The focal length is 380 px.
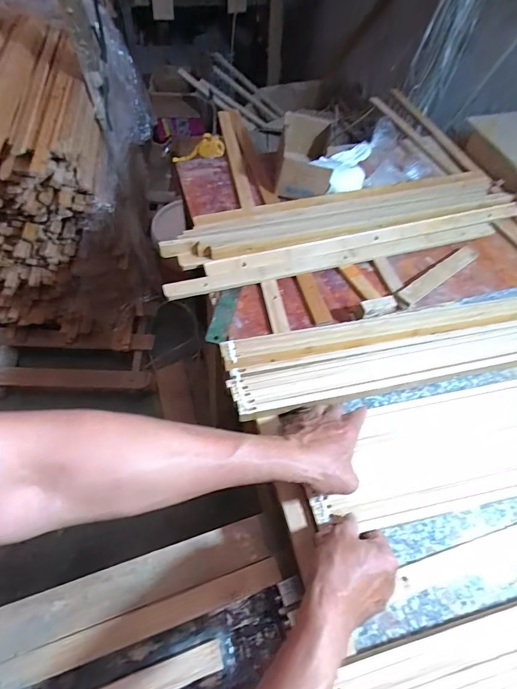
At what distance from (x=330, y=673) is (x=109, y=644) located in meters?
0.315

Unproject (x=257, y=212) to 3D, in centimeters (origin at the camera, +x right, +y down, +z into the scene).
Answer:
(-0.2, -26.7, 76.6)

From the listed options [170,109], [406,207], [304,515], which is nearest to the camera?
[304,515]

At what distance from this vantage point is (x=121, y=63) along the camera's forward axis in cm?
119.0

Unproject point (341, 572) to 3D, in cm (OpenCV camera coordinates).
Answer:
(7.7, 20.9, 34.7)

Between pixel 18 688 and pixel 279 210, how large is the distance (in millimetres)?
815

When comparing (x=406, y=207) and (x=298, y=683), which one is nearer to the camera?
(x=298, y=683)

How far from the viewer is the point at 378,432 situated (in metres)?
0.522

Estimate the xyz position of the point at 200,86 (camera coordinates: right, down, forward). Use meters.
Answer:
(-0.246, -1.089, 1.597)

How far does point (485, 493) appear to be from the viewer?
48.4 centimetres

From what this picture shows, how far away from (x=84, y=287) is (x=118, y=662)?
1084mm

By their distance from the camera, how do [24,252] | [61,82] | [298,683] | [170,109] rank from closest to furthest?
[298,683] → [61,82] → [24,252] → [170,109]

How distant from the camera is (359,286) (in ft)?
2.402

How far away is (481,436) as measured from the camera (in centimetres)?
53.1

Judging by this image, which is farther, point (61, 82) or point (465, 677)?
point (61, 82)

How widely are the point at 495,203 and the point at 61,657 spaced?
1.078 metres

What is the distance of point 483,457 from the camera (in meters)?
0.515

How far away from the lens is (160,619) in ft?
1.564

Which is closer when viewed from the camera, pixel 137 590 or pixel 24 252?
pixel 137 590

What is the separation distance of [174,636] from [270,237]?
2.064ft

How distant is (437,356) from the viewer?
1.909 feet

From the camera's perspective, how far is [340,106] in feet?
5.734

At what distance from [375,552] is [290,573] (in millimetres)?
183
